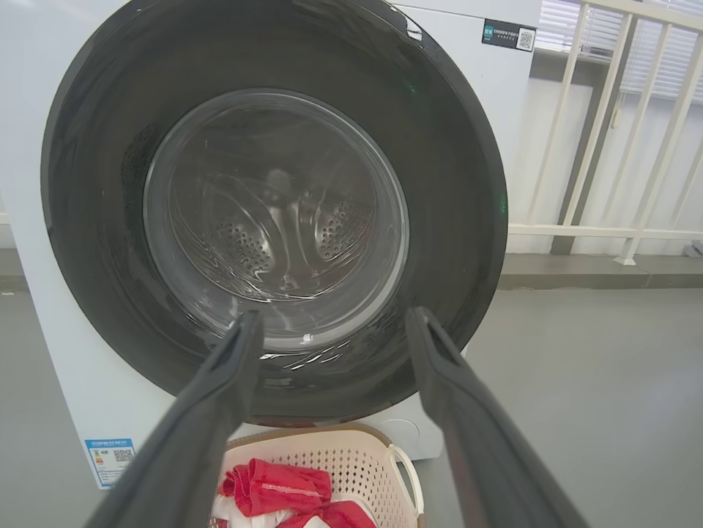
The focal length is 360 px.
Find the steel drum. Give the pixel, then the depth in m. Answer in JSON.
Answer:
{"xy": [245, 250], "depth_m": 0.494}

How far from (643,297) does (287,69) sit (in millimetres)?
1791

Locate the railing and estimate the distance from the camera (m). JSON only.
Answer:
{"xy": [611, 233], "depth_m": 1.692}

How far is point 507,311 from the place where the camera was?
131.7cm

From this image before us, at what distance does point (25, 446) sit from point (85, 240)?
1.914 ft

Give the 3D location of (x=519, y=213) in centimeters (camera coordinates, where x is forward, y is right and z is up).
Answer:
(165.2, 77.4, 22.7)

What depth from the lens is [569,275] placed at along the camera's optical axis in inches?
60.48

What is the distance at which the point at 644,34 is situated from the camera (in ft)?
4.676

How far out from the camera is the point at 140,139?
0.378 m

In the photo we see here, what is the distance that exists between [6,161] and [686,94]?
7.272ft

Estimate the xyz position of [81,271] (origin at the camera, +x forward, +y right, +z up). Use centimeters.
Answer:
(39.2, -30.1, -0.9)

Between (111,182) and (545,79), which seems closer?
(111,182)

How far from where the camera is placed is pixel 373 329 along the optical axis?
0.471 m

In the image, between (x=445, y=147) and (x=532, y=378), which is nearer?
(x=445, y=147)

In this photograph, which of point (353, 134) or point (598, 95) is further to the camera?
point (598, 95)

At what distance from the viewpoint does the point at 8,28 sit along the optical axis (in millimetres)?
333

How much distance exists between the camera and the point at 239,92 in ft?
1.234

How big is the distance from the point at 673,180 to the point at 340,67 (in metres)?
2.071

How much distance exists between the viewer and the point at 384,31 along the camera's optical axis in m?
0.312
